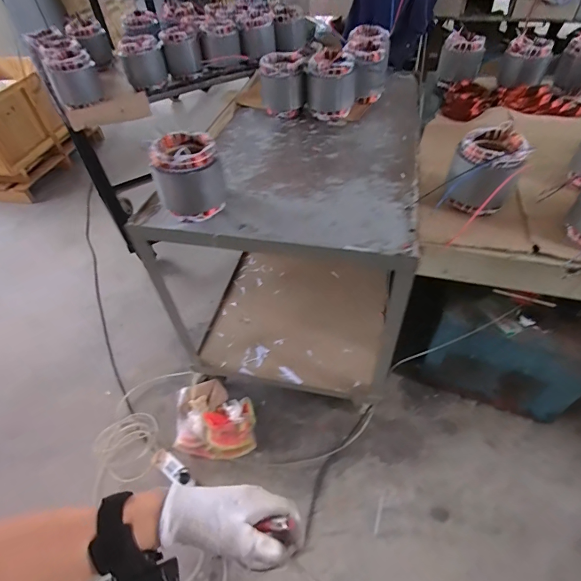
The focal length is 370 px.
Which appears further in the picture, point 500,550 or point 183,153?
point 500,550

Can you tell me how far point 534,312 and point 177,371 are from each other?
1.41m

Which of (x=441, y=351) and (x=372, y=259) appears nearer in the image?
(x=441, y=351)

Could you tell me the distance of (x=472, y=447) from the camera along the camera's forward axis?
1356 mm

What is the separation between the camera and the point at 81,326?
6.226 ft

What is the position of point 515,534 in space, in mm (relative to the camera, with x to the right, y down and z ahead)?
(710, 769, 1180)

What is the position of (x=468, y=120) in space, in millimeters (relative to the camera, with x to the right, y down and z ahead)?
(653, -624, 1375)

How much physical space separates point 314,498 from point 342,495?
9.6 cm

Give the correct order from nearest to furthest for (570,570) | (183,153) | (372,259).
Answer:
(183,153) → (570,570) → (372,259)

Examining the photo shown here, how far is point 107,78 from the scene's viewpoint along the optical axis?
161.7 cm

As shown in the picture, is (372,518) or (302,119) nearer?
(372,518)

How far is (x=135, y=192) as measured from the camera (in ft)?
7.68

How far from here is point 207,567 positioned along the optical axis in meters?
1.13

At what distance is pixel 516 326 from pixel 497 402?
35.6 centimetres

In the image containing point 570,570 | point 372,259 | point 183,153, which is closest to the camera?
point 183,153

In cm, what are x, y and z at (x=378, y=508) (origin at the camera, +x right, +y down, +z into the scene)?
(28.9, 71.6, 122.8)

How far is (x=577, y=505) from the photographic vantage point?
1220 millimetres

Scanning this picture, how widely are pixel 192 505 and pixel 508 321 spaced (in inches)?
46.57

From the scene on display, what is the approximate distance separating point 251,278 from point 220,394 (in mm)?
544

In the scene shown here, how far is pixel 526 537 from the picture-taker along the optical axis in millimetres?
1173

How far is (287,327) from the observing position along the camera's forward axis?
151.2 cm

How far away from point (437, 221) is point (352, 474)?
2.965 feet

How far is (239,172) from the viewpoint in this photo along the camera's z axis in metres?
1.09
